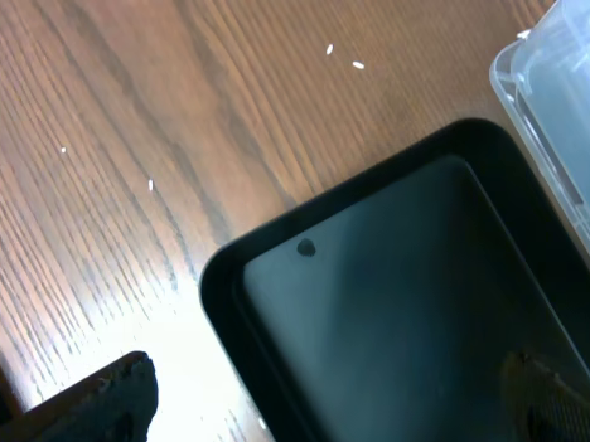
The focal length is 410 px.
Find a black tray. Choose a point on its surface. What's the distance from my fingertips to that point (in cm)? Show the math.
Where the fingertips would meet: pixel (322, 372), depth ≈ 9.5 cm
Black tray: pixel (417, 276), depth ≈ 25.5 cm
Forward = object depth - fingertip depth = 25.5 - 9.5 = 16.0 cm
Right of the fingertips ≈ 5.7 cm
Down from the fingertips ≈ -0.4 cm
Distance = √(forward² + right² + down²) = √(16.0² + 5.7² + (-0.4)²) = 17.0 cm
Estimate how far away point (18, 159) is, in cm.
24.9
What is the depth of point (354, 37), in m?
0.270
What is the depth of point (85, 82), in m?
0.256
